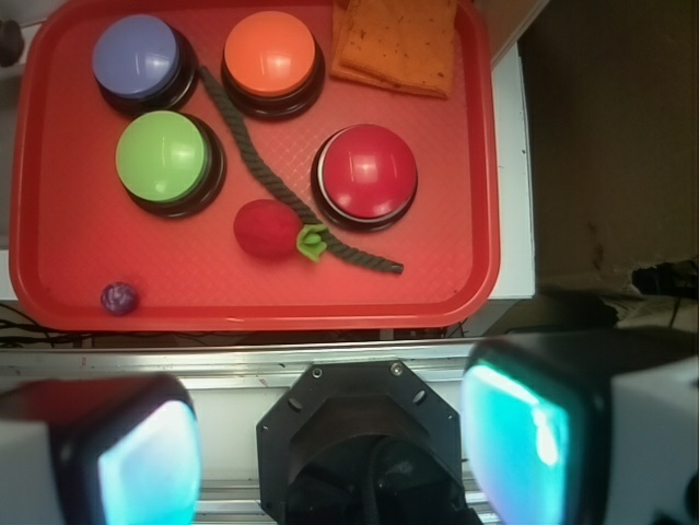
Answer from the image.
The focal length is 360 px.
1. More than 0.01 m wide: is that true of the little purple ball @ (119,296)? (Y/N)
Y
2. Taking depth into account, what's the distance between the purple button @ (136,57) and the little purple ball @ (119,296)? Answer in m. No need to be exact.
0.19 m
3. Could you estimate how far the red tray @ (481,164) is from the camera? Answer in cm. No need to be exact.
30 cm
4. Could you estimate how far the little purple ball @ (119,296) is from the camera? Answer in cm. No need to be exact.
27 cm
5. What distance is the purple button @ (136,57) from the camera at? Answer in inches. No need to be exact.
11 in
